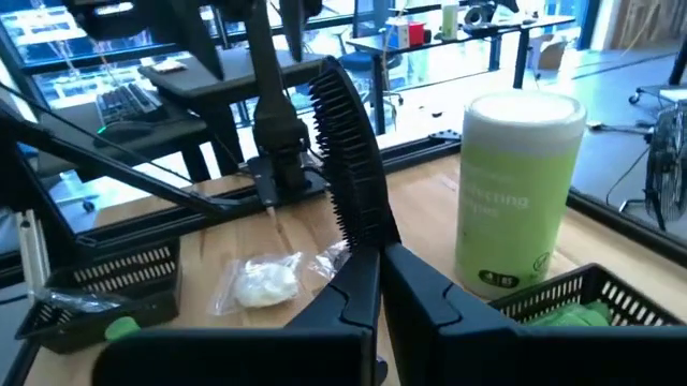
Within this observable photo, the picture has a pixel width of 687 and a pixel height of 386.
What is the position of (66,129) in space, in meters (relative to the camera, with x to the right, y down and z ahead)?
(-0.407, -0.091, 0.492)

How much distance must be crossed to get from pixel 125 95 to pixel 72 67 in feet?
8.24

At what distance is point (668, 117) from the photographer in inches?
60.56

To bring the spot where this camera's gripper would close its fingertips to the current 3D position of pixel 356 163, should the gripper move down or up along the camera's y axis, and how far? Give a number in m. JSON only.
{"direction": "up", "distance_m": 0.028}

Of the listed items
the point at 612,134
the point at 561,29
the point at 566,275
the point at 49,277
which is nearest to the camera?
the point at 566,275

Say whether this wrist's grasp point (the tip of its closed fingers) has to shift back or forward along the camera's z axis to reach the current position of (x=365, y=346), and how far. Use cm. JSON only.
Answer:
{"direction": "back", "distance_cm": 7.4}

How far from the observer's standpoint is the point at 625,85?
11.199 feet

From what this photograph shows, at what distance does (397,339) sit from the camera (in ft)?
0.27

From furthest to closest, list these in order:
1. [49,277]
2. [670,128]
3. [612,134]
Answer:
[612,134], [670,128], [49,277]

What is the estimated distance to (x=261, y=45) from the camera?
53.3 cm

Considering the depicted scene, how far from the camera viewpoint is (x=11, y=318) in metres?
0.44

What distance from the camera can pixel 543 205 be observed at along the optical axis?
319 millimetres

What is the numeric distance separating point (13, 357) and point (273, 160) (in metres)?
0.41

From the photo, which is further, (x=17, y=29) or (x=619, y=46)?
(x=619, y=46)

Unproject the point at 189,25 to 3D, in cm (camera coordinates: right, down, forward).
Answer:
(-8.0, -8.3, 17.0)

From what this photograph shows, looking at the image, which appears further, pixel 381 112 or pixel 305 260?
pixel 381 112

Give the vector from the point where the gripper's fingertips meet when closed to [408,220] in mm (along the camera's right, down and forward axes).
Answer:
(80, 25, 433)

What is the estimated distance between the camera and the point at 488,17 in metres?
2.64

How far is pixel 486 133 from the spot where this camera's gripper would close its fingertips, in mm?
239

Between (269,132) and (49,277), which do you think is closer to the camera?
(49,277)

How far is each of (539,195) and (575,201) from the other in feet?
0.87

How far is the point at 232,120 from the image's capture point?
92.8cm

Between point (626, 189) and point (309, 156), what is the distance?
81.17 inches

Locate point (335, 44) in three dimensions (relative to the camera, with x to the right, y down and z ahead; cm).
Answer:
(-15.1, -150.4, 351.6)

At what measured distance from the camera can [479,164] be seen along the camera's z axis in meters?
0.33

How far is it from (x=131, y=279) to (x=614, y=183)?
241.4cm

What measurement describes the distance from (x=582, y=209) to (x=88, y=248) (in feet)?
2.43
